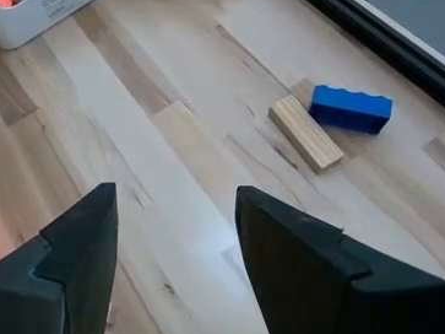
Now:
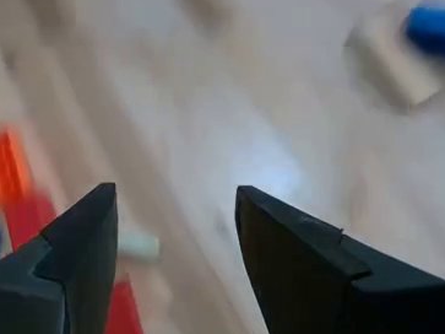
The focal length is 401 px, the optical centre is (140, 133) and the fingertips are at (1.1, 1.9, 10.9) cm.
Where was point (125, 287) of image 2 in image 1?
out of view
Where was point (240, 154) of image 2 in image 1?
[181, 216]
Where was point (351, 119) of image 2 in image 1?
[274, 182]
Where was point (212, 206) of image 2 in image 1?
[157, 267]
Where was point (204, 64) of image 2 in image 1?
[148, 139]
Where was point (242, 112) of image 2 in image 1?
[182, 179]
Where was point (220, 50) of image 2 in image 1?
[161, 127]
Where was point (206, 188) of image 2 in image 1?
[151, 250]
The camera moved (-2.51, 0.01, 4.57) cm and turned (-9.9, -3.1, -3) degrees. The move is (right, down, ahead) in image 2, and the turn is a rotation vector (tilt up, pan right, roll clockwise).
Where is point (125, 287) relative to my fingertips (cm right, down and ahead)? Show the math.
In image 1: out of view, so can't triangulate
Depth by eye ≈ 28.5 cm
Right of the camera ≈ -1.0 cm
Down from the camera ≈ 11.1 cm
From the fingertips = (right, down, depth) − fingertips = (-1.0, 11.1, 28.5) − (1.1, 1.9, 10.9) = (-2.1, 9.2, 17.6) cm
Between the fingers? no
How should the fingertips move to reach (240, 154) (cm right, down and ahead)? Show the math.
In image 1: (181, 216)
Lens distortion: small
Without the rotation = (181, 216) rotated by (9.9, 3.1, 3) degrees = (199, 148)
Shift in x = 199 − 240 = -41 px
Pixels from centre = 199 − 140 = 59 px
Depth = (focal length × move right − pixels from centre × move ahead) ÷ shift = (401 × (-2.51) − 59 × 4.57) ÷ (-41) = (-1006.51 − 269.63) ÷ (-41) = -1276.14 ÷ (-41) = 31.1 cm
Right of the camera = (x − centre x) × depth ÷ focal length = (240 − 140) × 31.1 ÷ 401 = 7.8 cm
Down from the camera = (y − centre y) × depth ÷ focal length = (154 − 133) × 31.1 ÷ 401 = 1.6 cm
From the fingertips = (right, down, depth) − fingertips = (7.8, 1.6, 31.1) − (1.1, 1.9, 10.9) = (6.7, -0.3, 20.2) cm
Between the fingers? no
